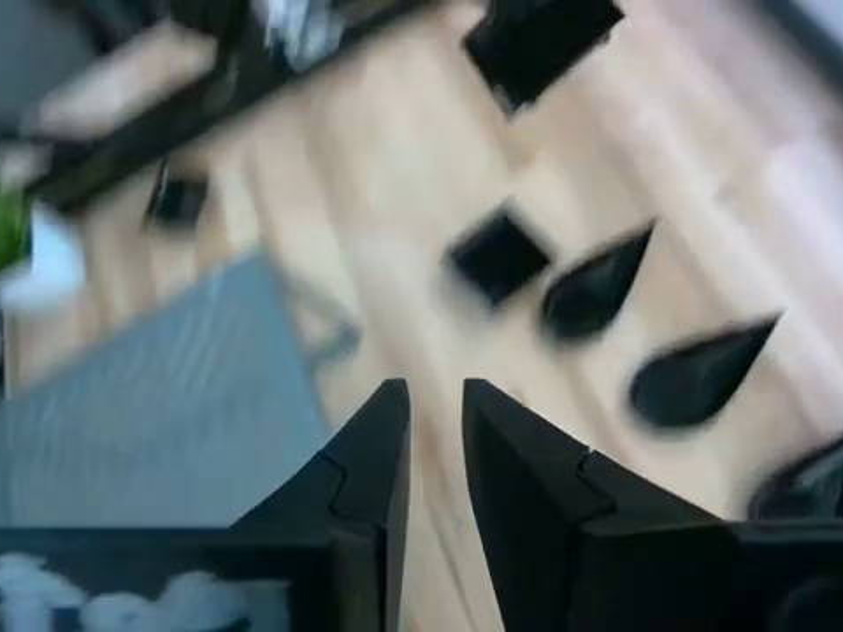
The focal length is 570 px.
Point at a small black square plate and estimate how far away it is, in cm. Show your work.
Location: (497, 257)
Edge pixels: (470, 281), (528, 233)
Span in the image = √((528 - 470)² + (281 - 233)²) = 75 px
True span ≈ 5.4 cm
Depth = focal length × true span / span in the image = 570 × 5.4 / 75 = 41.0 cm
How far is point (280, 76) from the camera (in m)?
0.548
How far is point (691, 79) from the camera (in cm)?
41.6
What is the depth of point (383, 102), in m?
0.510
